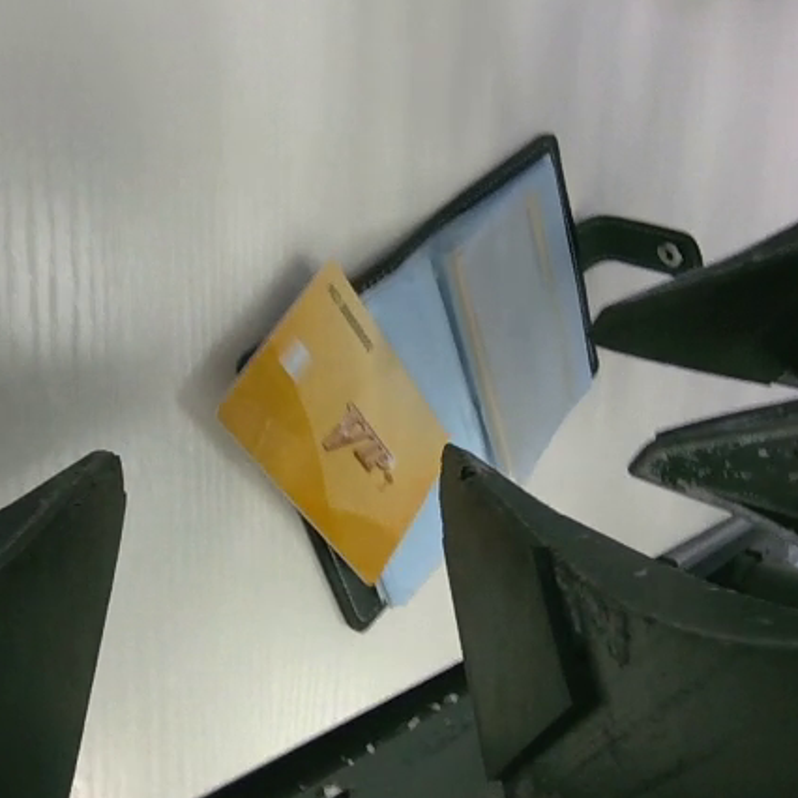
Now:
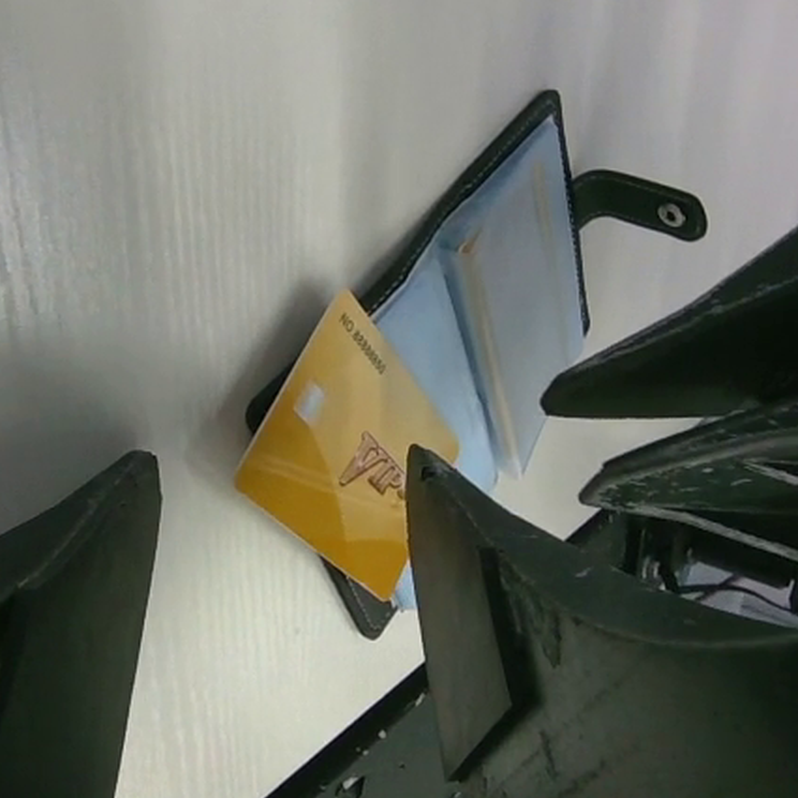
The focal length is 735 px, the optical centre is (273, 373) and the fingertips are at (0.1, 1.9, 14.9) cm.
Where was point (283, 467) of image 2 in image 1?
[267, 415]
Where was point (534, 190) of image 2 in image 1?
[530, 218]
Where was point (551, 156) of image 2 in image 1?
[548, 191]
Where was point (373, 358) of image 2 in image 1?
[361, 335]
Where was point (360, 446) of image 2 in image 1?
[345, 416]
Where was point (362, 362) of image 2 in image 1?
[349, 335]
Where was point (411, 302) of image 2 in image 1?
[401, 293]
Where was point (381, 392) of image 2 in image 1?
[368, 369]
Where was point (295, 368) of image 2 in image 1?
[281, 322]
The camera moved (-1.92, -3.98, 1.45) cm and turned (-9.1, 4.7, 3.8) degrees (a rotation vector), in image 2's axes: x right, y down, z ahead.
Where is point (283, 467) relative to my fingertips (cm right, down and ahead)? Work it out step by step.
Match in image 1: (267, 415)
Lens distortion: small
With the camera's turn undone = (267, 415) rotated by (9.1, -4.7, -3.8) degrees = (205, 300)
Shift in y = 300 − 467 = -167 px
Pixels from centre = 300 − 373 = -73 px
Depth = (focal length × move down − pixels from centre × move ahead) ÷ shift = (735 × (-3.98) − (-73) × 1.45) ÷ (-167) = (-2925.3 − (-105.85)) ÷ (-167) = -2819.45 ÷ (-167) = 16.9 cm
Right of the camera = (x − centre x) × depth ÷ focal length = (283 − 273) × 16.9 ÷ 735 = 0.2 cm
Down from the camera = (y − centre y) × depth ÷ focal length = (467 − 373) × 16.9 ÷ 735 = 2.2 cm
Offset = (right, down, depth) − fingertips = (0.2, 2.2, 16.9) − (0.1, 1.9, 14.9) = (0.1, 0.3, 2.0) cm
If I closed now, would that point be between the fingertips? maybe
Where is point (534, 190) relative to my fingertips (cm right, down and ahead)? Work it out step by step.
Match in image 1: (530, 218)
Lens distortion: small
With the camera's turn undone = (530, 218) rotated by (9.1, -4.7, -3.8) degrees = (460, 81)
Shift in y = 81 − 190 = -109 px
Pixels from centre = 81 − 373 = -292 px
Depth = (focal length × move down − pixels from centre × move ahead) ÷ shift = (735 × (-3.98) − (-292) × 1.45) ÷ (-109) = (-2925.3 − (-423.4)) ÷ (-109) = -2501.9 ÷ (-109) = 23.0 cm
Right of the camera = (x − centre x) × depth ÷ focal length = (534 − 273) × 23.0 ÷ 735 = 8.2 cm
Down from the camera = (y − centre y) × depth ÷ focal length = (190 − 373) × 23.0 ÷ 735 = -5.7 cm
Offset = (right, down, depth) − fingertips = (8.2, -5.7, 23.0) − (0.1, 1.9, 14.9) = (8.1, -7.6, 8.1) cm
If I closed now, would that point be between the fingertips? no
